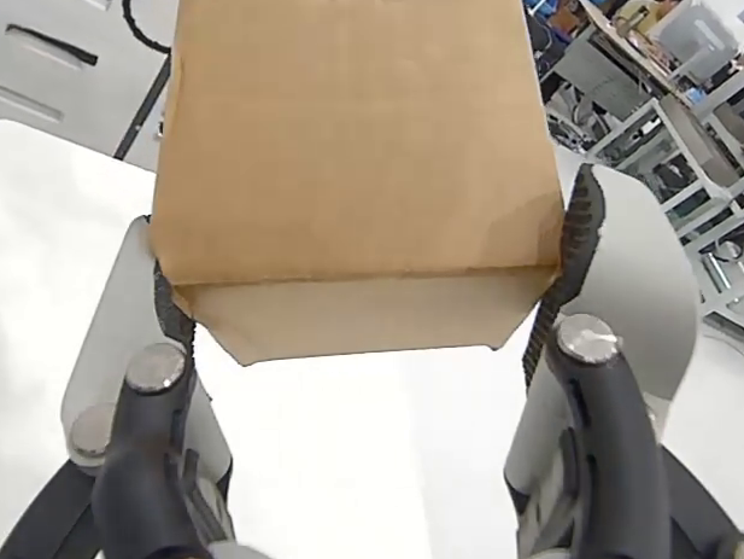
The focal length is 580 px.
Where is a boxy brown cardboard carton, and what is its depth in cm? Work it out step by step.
Location: (355, 185)
Edges: (158, 167), (553, 159)
Size in the image = √((553 - 158)² + (167 - 159)²) = 395 px
Real size ≈ 8.0 cm
Depth = focal length × real size / size in the image = 580 × 8.0 / 395 = 11.7 cm
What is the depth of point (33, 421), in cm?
53.1
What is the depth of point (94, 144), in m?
1.11
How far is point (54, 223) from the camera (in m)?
0.66
